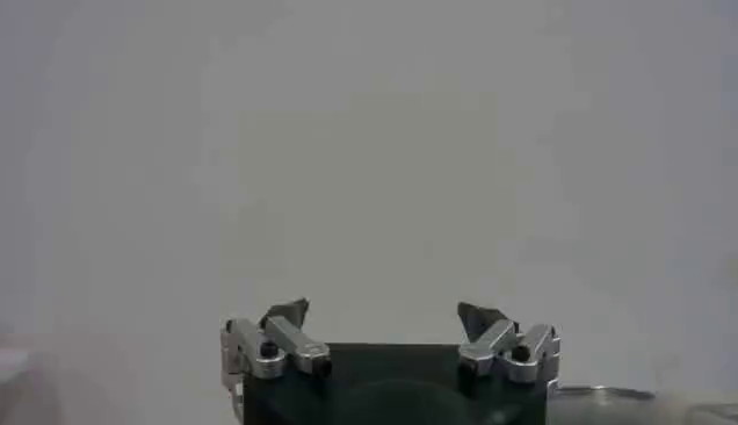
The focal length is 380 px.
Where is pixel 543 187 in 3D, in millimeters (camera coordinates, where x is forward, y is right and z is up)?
(442, 202, 29)

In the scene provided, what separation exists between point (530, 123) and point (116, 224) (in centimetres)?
46.1

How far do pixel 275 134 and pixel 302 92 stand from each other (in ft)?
0.17

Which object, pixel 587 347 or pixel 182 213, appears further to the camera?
pixel 587 347

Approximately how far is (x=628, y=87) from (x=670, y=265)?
22.2 cm

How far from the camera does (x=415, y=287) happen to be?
0.43m

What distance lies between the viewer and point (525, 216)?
44.1cm

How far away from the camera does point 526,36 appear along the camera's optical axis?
432mm

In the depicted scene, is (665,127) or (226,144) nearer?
(226,144)

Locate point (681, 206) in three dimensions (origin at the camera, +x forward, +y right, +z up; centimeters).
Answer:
(46.8, 38.2, 0.8)

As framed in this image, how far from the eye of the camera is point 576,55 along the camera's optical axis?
1.447 ft

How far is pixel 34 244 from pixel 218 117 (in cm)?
22.4

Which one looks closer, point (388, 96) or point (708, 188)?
point (388, 96)

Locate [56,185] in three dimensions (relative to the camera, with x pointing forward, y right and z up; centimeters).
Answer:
(38.1, -31.6, 2.8)

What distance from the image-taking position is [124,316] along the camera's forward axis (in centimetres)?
39.3

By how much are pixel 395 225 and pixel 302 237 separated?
0.10 meters

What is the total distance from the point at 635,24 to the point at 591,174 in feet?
0.60

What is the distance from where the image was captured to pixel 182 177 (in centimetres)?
39.4

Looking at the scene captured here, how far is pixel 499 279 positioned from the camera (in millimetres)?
440

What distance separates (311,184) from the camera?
410mm

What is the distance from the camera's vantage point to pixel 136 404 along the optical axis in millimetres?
397
